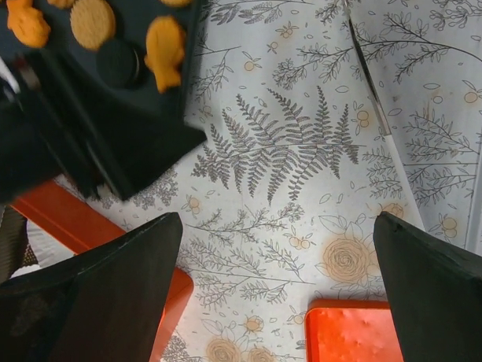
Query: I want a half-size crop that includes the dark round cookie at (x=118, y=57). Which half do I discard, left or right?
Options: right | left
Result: right
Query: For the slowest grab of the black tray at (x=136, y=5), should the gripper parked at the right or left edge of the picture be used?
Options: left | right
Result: right
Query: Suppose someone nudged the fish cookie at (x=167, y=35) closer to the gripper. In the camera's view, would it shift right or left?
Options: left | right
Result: right
